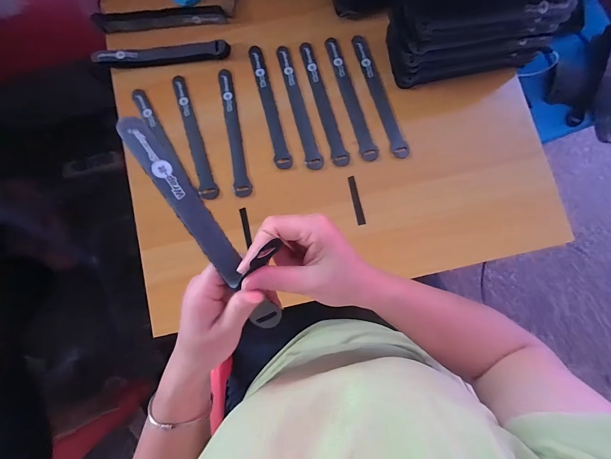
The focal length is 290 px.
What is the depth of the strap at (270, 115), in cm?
43.0
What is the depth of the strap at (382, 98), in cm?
42.3
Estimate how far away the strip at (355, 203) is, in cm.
41.0
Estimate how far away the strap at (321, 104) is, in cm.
42.6
